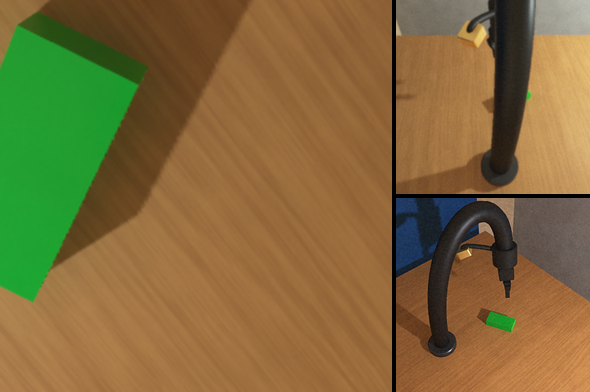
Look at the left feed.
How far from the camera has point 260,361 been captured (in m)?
0.30

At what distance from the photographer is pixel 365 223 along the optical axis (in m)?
0.28

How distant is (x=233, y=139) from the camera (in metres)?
0.27

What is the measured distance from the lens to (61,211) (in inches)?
10.07

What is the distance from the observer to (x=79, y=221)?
0.28 meters
